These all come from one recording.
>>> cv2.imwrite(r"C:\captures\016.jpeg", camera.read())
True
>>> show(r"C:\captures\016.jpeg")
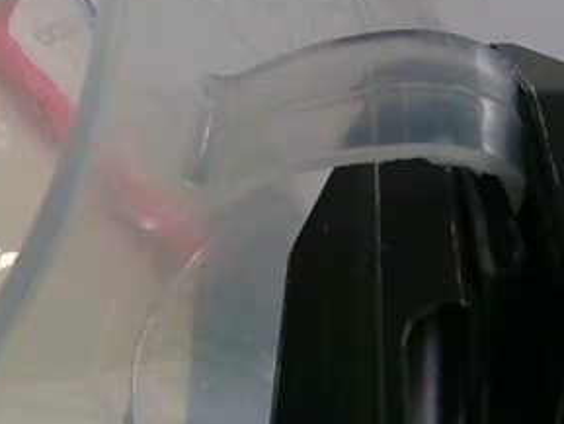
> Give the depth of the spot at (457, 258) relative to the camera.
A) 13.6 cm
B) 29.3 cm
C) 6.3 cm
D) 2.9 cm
C) 6.3 cm
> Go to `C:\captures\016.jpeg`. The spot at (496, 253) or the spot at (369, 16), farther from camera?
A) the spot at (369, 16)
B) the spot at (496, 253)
A) the spot at (369, 16)
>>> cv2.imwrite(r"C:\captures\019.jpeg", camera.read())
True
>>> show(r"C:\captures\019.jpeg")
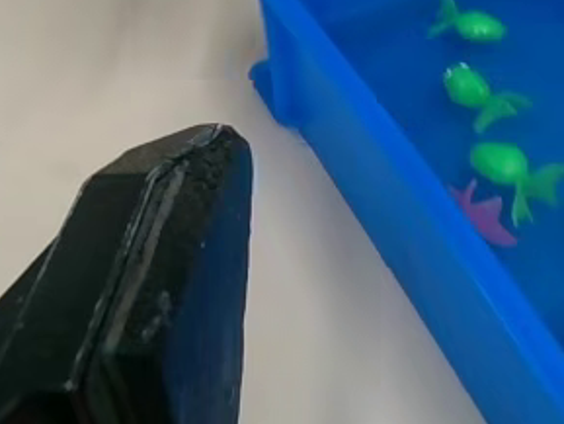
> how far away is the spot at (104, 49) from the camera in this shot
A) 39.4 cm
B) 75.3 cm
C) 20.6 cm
A) 39.4 cm
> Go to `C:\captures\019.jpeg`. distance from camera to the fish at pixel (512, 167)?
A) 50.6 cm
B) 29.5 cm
B) 29.5 cm
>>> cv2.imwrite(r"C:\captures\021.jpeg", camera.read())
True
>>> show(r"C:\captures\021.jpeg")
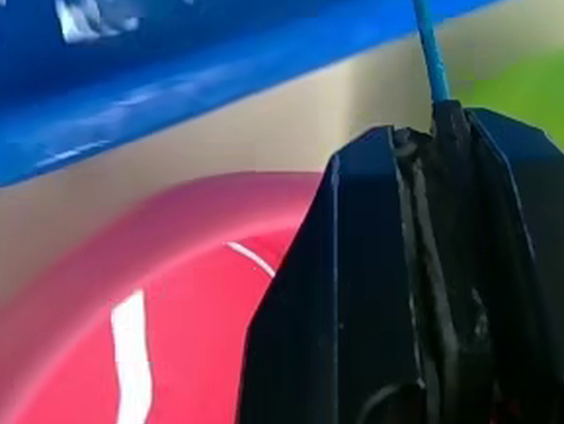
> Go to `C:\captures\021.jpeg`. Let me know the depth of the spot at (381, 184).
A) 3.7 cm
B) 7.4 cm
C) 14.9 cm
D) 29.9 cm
B) 7.4 cm
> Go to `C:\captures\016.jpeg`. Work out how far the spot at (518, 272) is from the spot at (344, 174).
1.7 cm
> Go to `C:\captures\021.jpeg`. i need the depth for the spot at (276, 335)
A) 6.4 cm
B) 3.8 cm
A) 6.4 cm
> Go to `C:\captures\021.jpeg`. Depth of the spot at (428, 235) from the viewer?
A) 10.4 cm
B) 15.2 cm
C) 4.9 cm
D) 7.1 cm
D) 7.1 cm
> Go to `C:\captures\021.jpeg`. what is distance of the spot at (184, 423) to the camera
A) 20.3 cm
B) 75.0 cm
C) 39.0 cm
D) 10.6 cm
A) 20.3 cm
